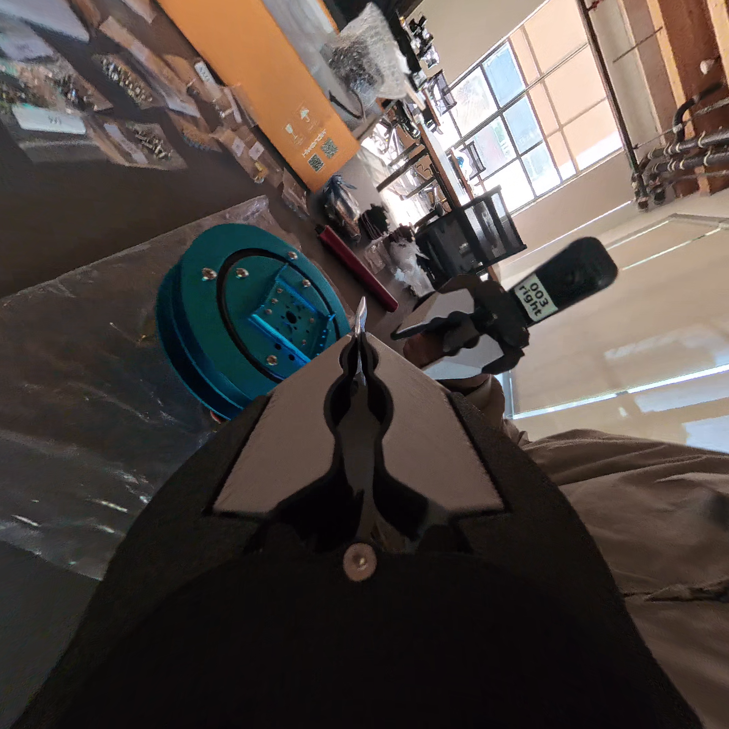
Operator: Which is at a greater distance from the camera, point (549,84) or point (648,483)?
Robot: point (549,84)
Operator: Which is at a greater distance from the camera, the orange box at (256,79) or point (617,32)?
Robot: point (617,32)
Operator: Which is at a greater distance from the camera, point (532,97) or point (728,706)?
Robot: point (532,97)
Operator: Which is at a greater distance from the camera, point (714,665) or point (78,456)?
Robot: point (714,665)
